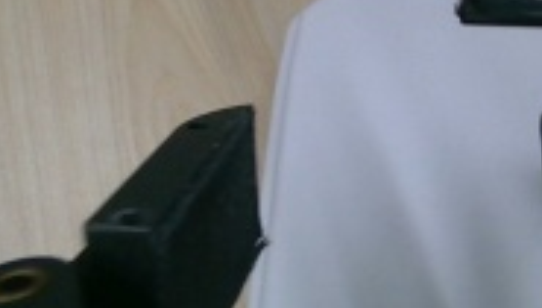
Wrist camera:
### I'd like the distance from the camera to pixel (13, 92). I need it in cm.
23.7 centimeters.

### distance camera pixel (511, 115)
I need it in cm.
17.7 centimeters.

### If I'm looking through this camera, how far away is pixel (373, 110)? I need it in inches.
7.3 inches.

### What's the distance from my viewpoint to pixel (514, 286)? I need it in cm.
16.0 centimeters.

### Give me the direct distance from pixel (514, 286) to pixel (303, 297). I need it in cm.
5.5 centimeters.

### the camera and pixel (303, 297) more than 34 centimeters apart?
Nope.

